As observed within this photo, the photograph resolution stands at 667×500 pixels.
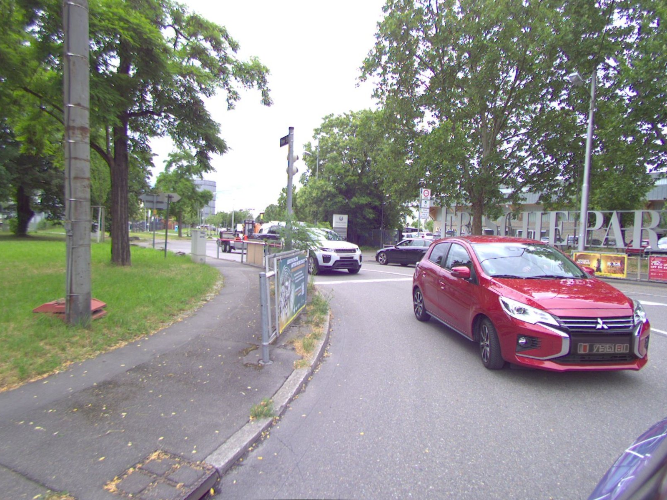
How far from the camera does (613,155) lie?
72.7ft

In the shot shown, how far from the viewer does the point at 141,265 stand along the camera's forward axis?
11.4 m

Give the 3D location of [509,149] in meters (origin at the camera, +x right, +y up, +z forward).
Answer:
(11.06, 6.10, 26.81)

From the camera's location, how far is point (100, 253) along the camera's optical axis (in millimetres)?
13964

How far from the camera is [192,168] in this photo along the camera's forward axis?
2327 inches

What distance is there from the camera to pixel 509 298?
465 centimetres

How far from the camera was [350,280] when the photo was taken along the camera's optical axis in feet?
40.6

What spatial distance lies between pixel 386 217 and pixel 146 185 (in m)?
26.4

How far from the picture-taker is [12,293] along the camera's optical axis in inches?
261

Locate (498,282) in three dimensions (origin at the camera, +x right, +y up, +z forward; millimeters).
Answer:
(1907, -359, 4946)

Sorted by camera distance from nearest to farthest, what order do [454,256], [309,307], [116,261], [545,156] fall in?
[454,256]
[309,307]
[116,261]
[545,156]

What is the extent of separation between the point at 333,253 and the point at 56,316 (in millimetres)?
9562

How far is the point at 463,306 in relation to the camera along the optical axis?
5610 millimetres

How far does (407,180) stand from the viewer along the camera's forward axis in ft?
104

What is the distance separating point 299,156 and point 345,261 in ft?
17.6

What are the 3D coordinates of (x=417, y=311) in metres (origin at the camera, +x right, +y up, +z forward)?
(1.51, -1.05, 7.57)

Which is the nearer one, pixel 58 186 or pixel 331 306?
pixel 331 306

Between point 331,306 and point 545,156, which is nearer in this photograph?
point 331,306

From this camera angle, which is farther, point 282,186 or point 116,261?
point 282,186

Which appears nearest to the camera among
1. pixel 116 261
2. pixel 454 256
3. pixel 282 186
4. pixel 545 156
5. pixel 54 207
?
pixel 454 256

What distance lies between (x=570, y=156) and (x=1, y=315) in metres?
30.6

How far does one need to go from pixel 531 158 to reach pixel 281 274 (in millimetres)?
30091

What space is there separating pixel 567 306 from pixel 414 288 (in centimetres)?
342
